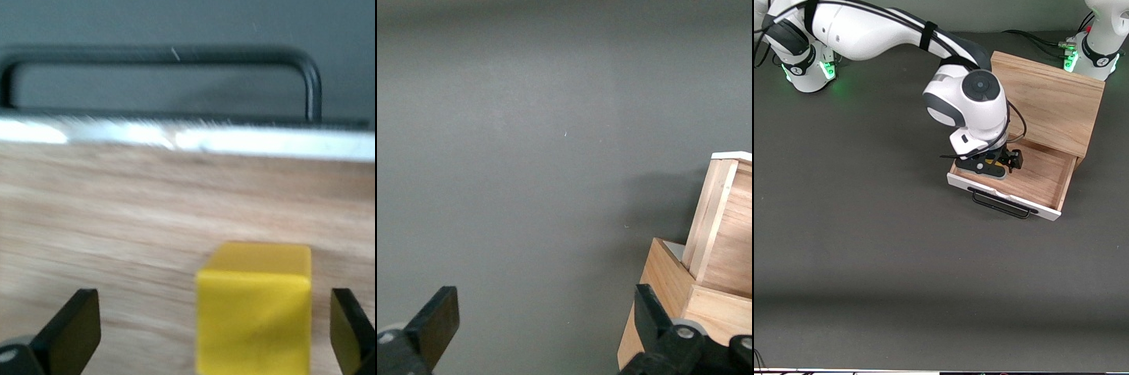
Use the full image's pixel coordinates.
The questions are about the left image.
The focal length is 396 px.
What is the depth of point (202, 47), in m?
0.32
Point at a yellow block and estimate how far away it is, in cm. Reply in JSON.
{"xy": [254, 312], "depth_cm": 15.6}
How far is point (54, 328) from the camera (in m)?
0.12
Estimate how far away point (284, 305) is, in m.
0.15
